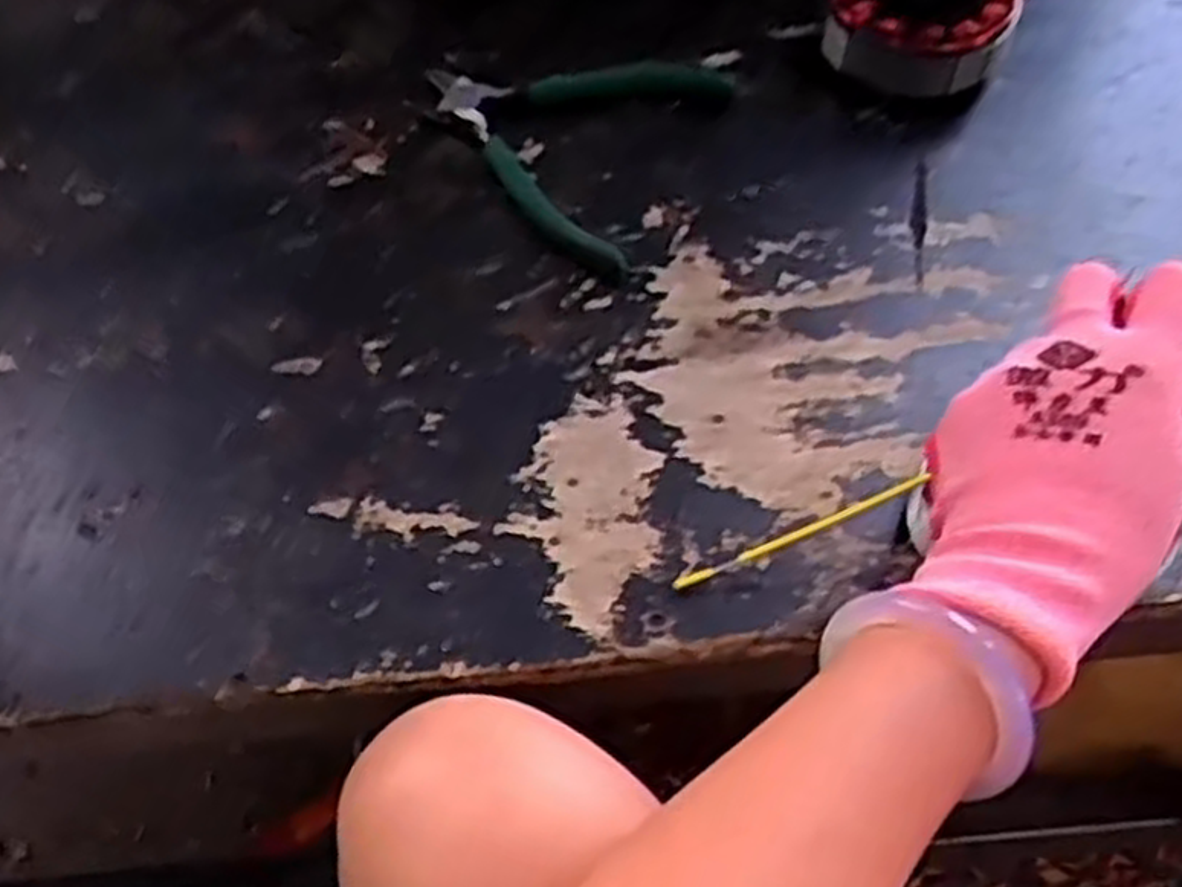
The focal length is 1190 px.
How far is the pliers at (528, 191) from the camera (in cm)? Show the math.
Edge pixels: (431, 81), (737, 81)
Actual size across the line of sight ≈ 14.7 cm
Size in pixels = 737 - 431 = 306 px
Distance from the camera = focal length × actual size / size in pixels = 1190 × 14.7 / 306 = 57.2 cm
